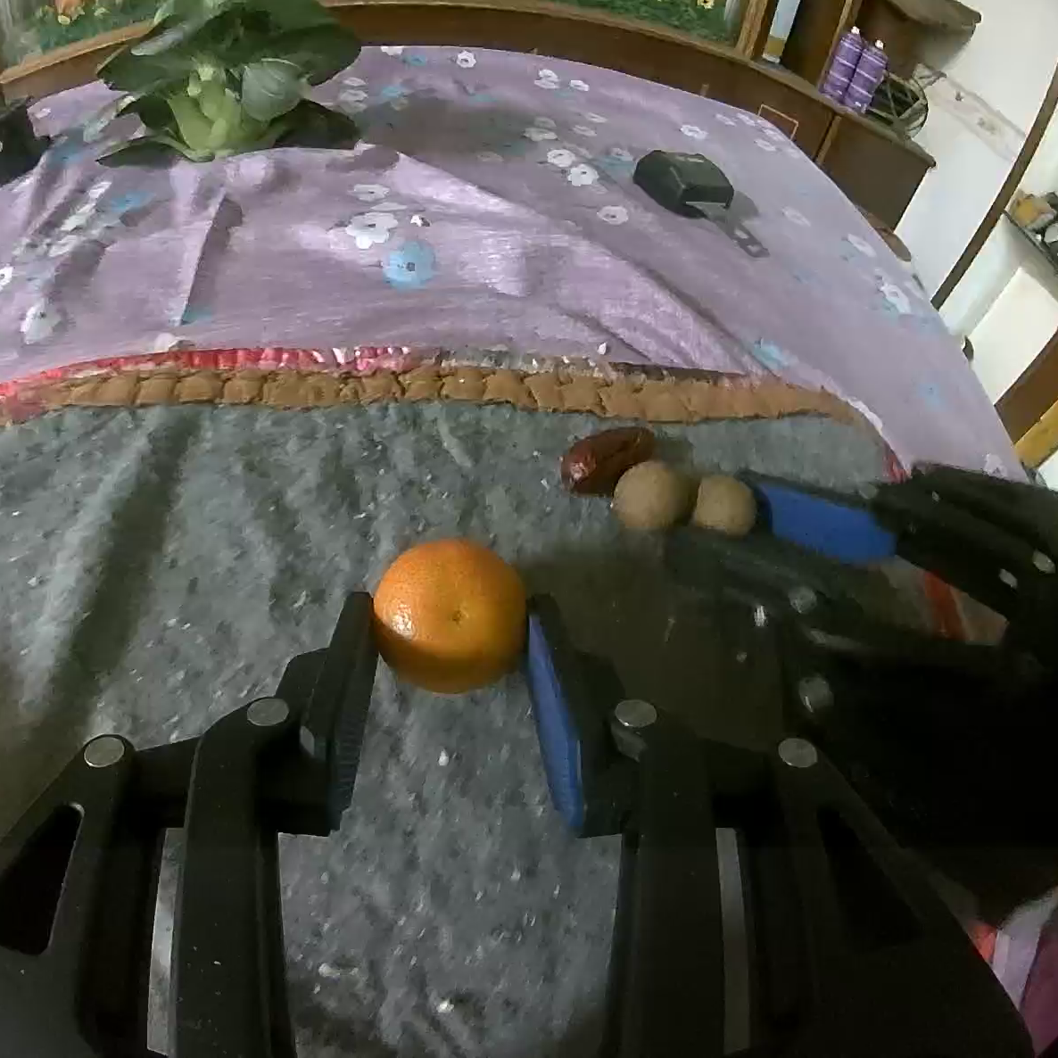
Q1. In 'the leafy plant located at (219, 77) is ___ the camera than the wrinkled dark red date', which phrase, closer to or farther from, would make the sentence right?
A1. farther from

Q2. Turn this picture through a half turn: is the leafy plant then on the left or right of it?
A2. right

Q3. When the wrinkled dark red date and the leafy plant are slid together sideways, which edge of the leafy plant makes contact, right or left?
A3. right

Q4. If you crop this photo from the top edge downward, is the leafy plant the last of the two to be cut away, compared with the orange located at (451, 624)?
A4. no

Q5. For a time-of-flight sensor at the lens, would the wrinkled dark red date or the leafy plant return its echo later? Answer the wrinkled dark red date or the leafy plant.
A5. the leafy plant

